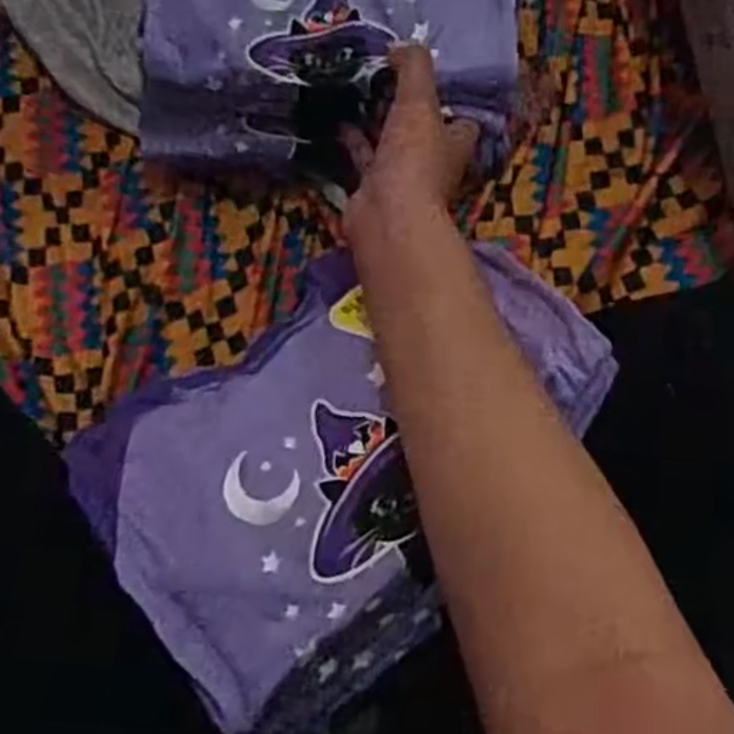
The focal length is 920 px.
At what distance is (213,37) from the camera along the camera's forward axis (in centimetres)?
51.1

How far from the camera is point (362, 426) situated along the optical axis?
1.436ft

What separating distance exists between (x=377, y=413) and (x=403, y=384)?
0.033 metres

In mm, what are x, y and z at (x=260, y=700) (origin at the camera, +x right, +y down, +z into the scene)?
(-43, 136, 405)

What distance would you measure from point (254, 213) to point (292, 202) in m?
0.026

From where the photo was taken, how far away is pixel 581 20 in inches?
23.89

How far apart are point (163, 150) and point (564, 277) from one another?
0.889 ft

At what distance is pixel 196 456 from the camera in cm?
43.5

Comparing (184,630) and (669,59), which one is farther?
(669,59)

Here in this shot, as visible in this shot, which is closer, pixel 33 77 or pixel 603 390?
pixel 603 390

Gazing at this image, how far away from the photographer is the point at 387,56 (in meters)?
0.503

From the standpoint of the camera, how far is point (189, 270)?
1.984 ft

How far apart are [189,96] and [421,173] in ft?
0.575

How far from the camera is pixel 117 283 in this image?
60.2 centimetres

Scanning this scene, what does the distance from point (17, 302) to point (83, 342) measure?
54mm

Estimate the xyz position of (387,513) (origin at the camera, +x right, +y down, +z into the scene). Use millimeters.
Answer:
(10, 62, 416)

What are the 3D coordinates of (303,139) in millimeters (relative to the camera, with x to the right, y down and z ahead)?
(-38, -142, 552)

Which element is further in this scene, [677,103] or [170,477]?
[677,103]

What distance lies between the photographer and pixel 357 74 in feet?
1.657

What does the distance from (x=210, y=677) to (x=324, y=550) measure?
0.070 m

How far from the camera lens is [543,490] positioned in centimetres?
34.4
